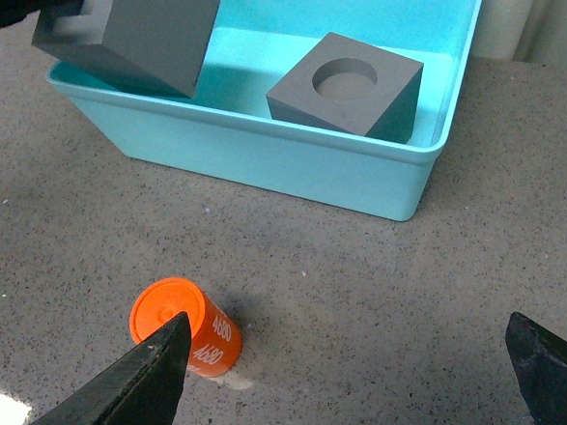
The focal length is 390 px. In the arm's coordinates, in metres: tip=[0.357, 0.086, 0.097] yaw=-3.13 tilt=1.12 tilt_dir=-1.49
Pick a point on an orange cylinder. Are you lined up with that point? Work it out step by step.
Orange cylinder: at (215, 335)
Where the gripper would land if it went straight down: (356, 424)
Error right in the picture ≈ -0.082 m
Error up in the picture ≈ 0.042 m
Picture right, in the arm's axes = (cos(yaw), sin(yaw)) = (cos(-3.13), sin(-3.13)) = (-1.000, -0.012)
Picture up, in the arm's axes = (-sin(yaw), cos(yaw)) = (0.012, -1.000)
Move = error right * picture right + error up * picture up = -0.082 * (-1.000, -0.012) + 0.042 * (0.012, -1.000) = (0.083, -0.041) m
Goal = tip + move = (0.357, 0.086) + (0.083, -0.041) = (0.440, 0.045) m
Length of the move = sqrt(0.083^2 + (-0.041)^2) = 0.093 m
Lined up (within 0.02 m)? 0.093 >= 0.02, so no
